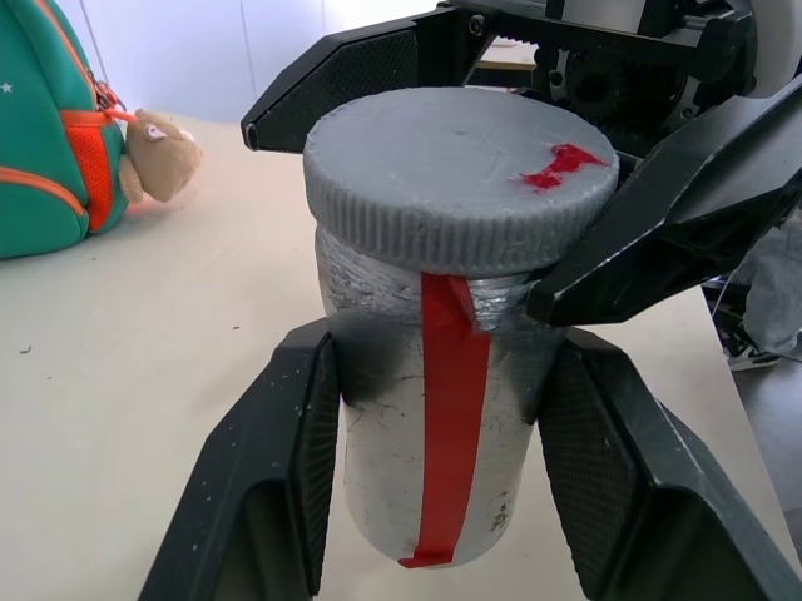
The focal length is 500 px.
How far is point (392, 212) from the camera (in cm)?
6.0
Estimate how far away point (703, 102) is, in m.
0.11
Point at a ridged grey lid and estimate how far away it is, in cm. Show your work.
Location: (414, 172)
Opposite edges: (305, 167), (608, 195)
Apparent span = √((608 - 305)² + (195 - 167)²) = 304 px
Real span ≈ 4.2 cm
Depth = focal length · real span / apparent span = 500 · 4.2 / 304 = 6.9 cm
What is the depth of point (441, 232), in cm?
6.0
